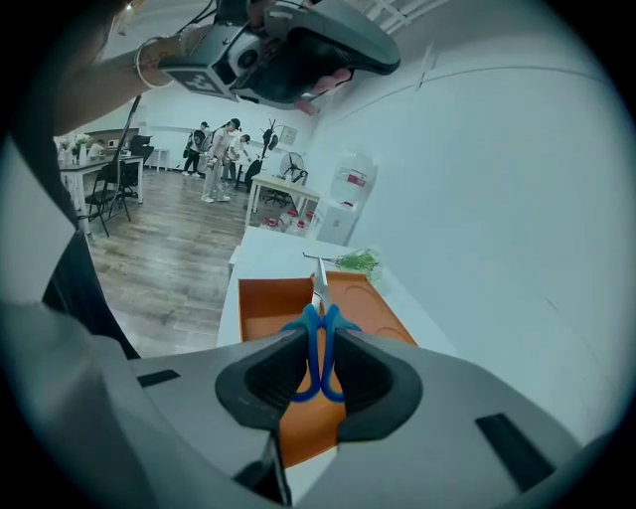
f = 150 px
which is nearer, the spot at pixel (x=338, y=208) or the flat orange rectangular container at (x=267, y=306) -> The closer one is the flat orange rectangular container at (x=267, y=306).
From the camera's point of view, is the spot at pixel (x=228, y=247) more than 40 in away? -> Yes
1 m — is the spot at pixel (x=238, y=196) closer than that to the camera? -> No
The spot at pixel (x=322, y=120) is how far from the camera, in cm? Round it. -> I'd say 331 cm.
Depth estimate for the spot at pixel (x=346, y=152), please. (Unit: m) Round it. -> Roughly 1.08 m.
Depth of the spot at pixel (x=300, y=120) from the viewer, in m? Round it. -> It's 3.79 m away.
